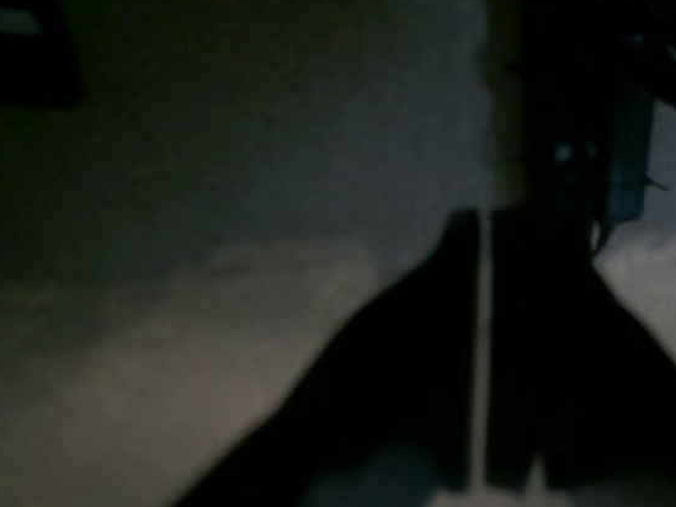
Checking: how far is pixel (x=426, y=84) from my camera right now? Answer in a sentence. Answer: From the viewpoint of this photo, pixel (x=426, y=84) is 617 millimeters away.
How far back from the lens is pixel (x=147, y=58)? Answer in a sentence. Answer: Pixel (x=147, y=58) lies at roughly 642 millimeters from the camera.
From where this photo was taken, how far away is pixel (x=240, y=305)? Answer in a sentence. Answer: Pixel (x=240, y=305) is at a depth of 779 millimeters.
Estimate the camera's range to pixel (x=259, y=36). Answer in a sentence. Answer: The estimated depth of pixel (x=259, y=36) from the camera is 616 millimeters.
Which one is more in the foreground, pixel (x=424, y=35) or pixel (x=56, y=270)? Answer in a sentence. Answer: Pixel (x=424, y=35) and pixel (x=56, y=270) differ in depth, and the closer of them is pixel (x=424, y=35).
Camera distance of pixel (x=92, y=99)? Answer in a sentence. Answer: The photo places pixel (x=92, y=99) at a depth of 666 millimeters.
Pixel (x=56, y=270) and pixel (x=426, y=84): distance? Answer in a sentence. Answer: Going straight from pixel (x=56, y=270) to pixel (x=426, y=84) covers 434 millimeters.
How far is it from pixel (x=424, y=35) over to pixel (x=240, y=305)? Answer in a sentence. Answer: The distance from pixel (x=424, y=35) to pixel (x=240, y=305) is 357 millimeters.
